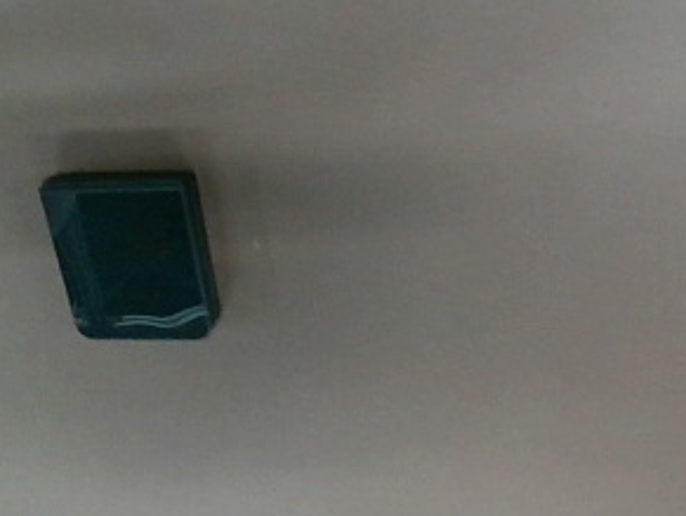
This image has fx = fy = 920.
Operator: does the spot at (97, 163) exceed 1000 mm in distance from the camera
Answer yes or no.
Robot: No.
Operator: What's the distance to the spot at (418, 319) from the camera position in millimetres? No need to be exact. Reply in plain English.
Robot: It's about 437 mm away.
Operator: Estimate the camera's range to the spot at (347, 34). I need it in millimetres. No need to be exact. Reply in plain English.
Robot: Depth: 382 mm.
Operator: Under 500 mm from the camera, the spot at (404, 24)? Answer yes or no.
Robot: Yes.
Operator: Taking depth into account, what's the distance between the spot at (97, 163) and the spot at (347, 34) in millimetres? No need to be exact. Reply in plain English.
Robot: Roughly 138 mm.
